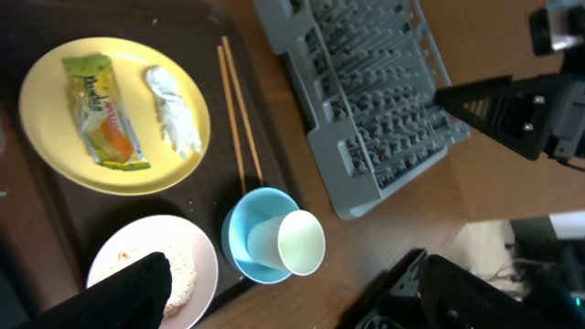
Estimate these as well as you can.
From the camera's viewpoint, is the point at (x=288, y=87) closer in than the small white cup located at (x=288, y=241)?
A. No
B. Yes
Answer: A
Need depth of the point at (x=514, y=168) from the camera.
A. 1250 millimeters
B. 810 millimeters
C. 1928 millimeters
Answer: B
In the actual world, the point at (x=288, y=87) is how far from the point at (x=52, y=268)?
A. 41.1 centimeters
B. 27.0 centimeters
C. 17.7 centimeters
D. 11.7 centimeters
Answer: A
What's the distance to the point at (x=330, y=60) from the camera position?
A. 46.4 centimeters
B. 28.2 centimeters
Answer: A
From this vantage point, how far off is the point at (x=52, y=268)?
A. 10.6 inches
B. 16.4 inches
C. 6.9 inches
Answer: A
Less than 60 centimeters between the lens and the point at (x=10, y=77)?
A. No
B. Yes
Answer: B
